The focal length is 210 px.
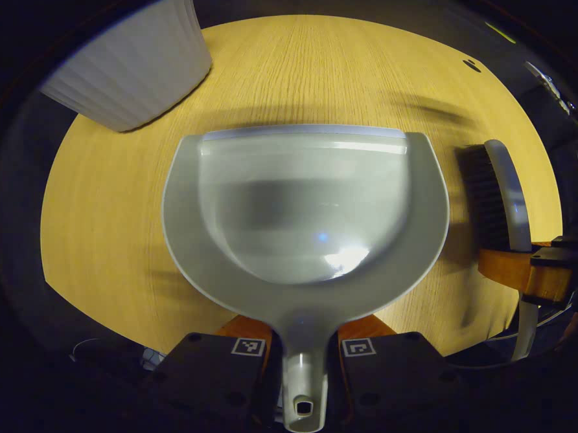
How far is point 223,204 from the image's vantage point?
0.148 meters

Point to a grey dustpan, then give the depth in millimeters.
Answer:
(303,205), 147 millimeters

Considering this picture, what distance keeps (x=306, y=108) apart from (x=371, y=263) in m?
0.166

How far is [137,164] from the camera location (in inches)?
7.36

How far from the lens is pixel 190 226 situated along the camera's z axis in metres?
0.133

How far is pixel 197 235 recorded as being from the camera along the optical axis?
135mm

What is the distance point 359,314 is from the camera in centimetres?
9.5

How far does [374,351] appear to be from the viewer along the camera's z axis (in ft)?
0.205

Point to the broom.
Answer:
(498, 192)

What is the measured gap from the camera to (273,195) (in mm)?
149

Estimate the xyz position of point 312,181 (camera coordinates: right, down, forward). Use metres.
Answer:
(0.017, -0.029, 0.147)

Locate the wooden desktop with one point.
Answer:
[109, 231]

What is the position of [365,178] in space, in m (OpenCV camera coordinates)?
(0.056, -0.032, 0.143)

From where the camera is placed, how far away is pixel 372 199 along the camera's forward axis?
0.464ft

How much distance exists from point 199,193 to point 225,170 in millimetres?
28

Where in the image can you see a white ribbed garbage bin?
(135, 62)

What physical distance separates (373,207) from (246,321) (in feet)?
0.394

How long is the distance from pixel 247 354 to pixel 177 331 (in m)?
0.157
